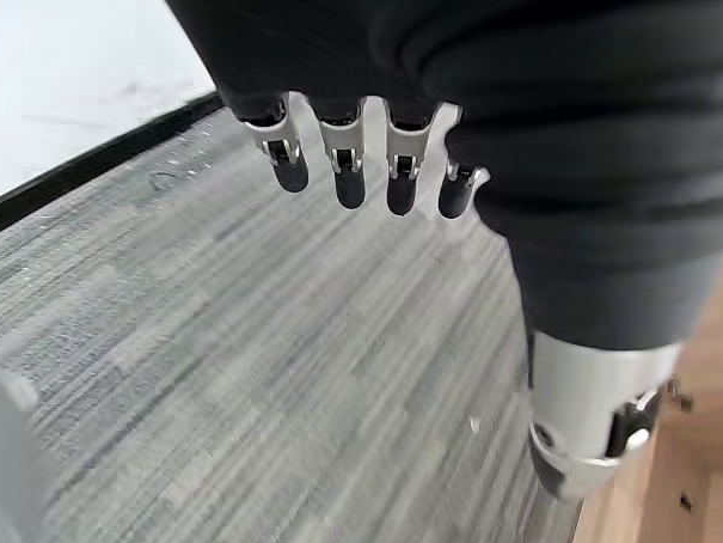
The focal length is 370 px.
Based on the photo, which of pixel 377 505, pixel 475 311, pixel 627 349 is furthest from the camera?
pixel 475 311

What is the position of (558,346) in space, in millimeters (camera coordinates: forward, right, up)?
(61, 33, -13)

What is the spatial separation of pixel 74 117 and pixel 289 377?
446 mm

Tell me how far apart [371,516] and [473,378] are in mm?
319

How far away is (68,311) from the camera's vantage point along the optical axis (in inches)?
19.64

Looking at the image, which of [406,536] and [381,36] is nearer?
[381,36]

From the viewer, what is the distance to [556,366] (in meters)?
0.063

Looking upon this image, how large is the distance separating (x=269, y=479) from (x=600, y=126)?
58.5 centimetres

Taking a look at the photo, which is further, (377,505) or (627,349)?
(377,505)

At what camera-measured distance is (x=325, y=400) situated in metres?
0.587

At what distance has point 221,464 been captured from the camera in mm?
499

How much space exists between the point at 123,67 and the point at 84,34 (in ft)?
0.232

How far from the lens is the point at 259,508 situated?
0.497 metres

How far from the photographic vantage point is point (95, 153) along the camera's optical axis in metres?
0.569

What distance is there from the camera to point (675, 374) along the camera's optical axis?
29.31 inches

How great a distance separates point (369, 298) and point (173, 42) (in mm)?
476

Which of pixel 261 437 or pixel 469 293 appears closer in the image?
pixel 261 437

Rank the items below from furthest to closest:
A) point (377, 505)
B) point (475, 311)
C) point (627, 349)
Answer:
point (475, 311)
point (377, 505)
point (627, 349)

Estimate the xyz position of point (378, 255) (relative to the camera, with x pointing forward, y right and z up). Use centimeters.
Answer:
(73.4, 3.3, 3.1)

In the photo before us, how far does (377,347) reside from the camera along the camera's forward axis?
25.96 inches

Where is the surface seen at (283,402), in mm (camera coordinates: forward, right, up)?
(560, -118, -200)

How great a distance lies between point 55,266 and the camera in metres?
0.513

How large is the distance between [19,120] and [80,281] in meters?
0.198
